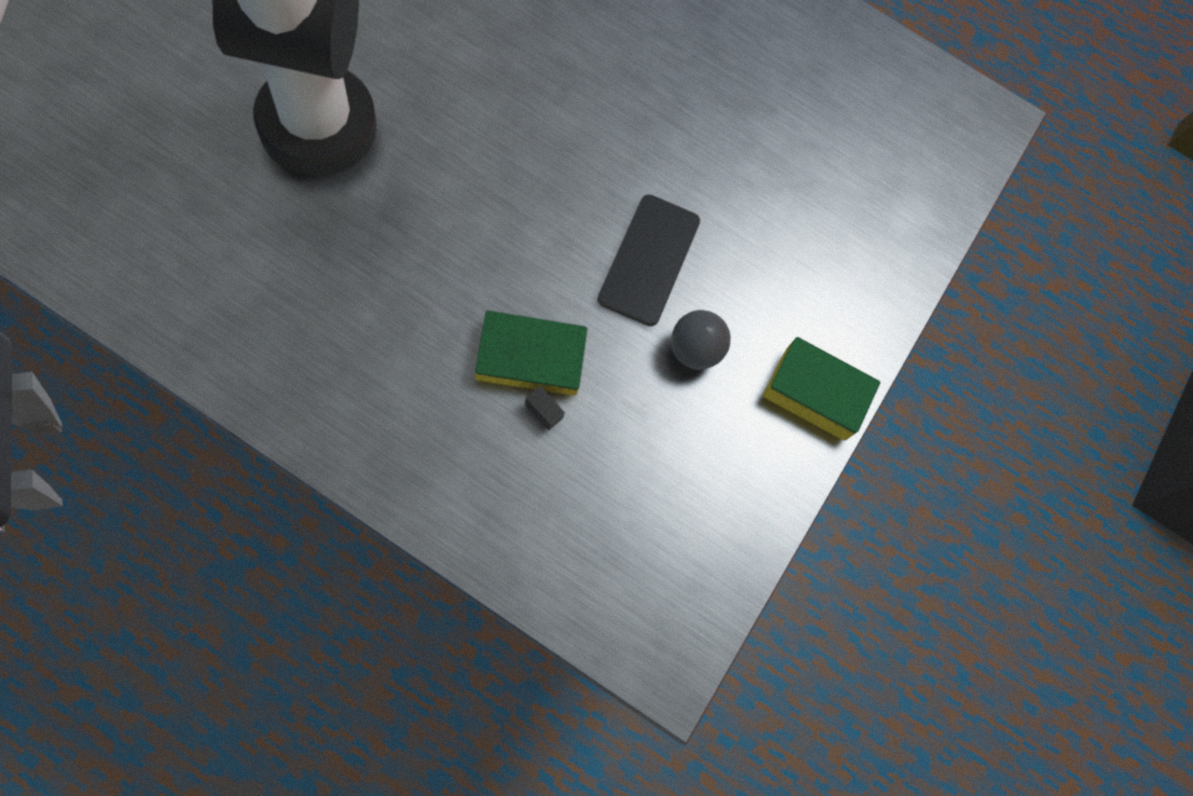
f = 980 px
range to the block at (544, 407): 104 centimetres
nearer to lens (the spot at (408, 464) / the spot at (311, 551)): the spot at (408, 464)
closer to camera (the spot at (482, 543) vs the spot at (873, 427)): the spot at (482, 543)
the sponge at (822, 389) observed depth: 108 centimetres
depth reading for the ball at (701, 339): 105 centimetres
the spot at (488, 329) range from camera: 106 centimetres
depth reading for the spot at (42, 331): 186 centimetres
